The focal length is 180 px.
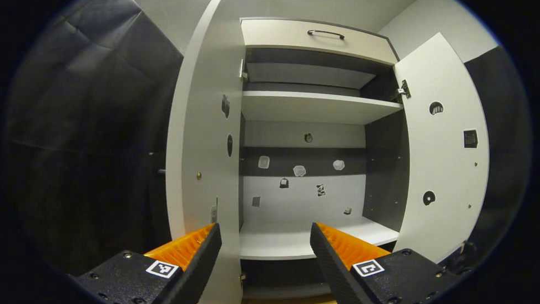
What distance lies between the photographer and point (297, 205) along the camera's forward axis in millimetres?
641

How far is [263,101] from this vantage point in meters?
0.44

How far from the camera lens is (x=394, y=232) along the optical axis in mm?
407

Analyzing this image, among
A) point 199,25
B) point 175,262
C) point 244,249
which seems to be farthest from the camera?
point 244,249

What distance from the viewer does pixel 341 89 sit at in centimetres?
66.6

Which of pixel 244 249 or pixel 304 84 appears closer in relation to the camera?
pixel 244 249

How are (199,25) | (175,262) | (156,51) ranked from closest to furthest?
(175,262) → (199,25) → (156,51)

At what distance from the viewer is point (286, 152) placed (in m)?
0.65

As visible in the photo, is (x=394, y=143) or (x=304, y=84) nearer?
(x=394, y=143)

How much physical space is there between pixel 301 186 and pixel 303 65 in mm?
485

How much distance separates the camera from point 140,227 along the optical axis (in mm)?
480

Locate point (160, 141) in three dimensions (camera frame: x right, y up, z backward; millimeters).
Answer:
(-461, 45, -643)

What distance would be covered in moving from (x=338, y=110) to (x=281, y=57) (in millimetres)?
246

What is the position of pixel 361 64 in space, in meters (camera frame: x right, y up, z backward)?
(0.284, 0.304, -0.433)

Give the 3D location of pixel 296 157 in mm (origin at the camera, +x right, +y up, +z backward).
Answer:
(97, -21, -652)

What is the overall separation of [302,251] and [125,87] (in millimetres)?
812

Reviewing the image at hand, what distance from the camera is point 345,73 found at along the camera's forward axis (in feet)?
1.76

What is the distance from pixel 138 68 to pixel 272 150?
657mm

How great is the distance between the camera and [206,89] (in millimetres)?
157

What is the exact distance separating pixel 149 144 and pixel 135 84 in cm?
27.6

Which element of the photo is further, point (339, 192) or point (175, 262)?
point (339, 192)

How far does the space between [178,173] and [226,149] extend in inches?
5.52

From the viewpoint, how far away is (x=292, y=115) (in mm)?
574
